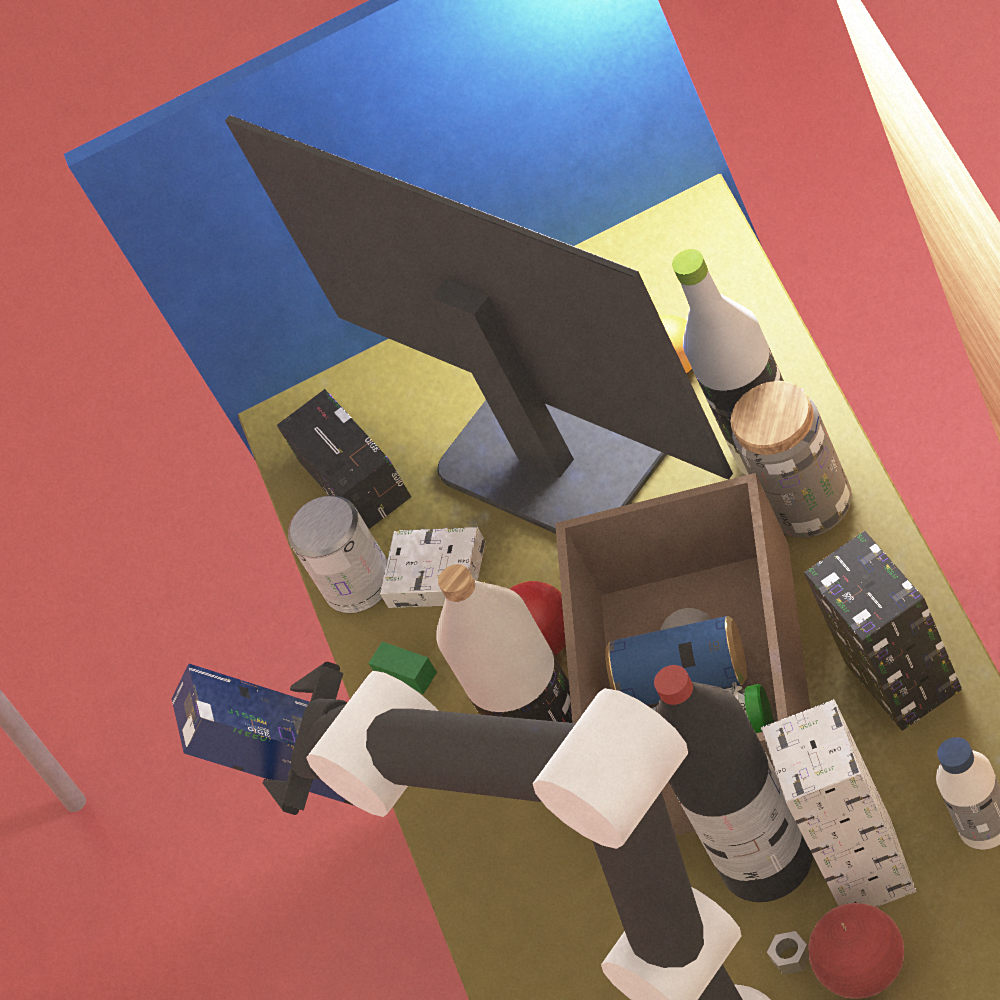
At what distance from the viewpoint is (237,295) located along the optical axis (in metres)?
3.786

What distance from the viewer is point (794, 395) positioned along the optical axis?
3.480 m

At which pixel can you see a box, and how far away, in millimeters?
(838, 807), 3176 millimeters

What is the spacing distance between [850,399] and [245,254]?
1.134 meters

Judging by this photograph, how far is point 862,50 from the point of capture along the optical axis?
149.06 inches

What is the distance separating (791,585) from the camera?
138.93 inches

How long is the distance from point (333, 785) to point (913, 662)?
58.1 centimetres

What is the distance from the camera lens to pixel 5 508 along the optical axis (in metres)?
4.992

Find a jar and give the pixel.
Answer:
[791,458]

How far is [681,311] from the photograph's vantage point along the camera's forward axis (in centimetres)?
379.2

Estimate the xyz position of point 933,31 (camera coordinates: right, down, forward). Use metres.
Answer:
(0.584, -0.631, 4.950)

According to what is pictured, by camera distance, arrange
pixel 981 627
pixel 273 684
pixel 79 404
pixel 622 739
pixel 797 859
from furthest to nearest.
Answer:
pixel 79 404 > pixel 273 684 > pixel 981 627 > pixel 797 859 > pixel 622 739

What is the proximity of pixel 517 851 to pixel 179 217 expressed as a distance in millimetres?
734

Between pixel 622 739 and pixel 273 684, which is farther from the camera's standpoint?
pixel 273 684

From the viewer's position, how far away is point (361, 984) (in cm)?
435.8

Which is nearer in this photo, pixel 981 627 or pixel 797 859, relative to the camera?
pixel 797 859

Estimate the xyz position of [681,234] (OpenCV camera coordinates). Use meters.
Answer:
(0.190, -0.278, 3.853)

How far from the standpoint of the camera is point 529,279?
11.217 ft

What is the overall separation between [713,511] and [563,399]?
20.1 cm
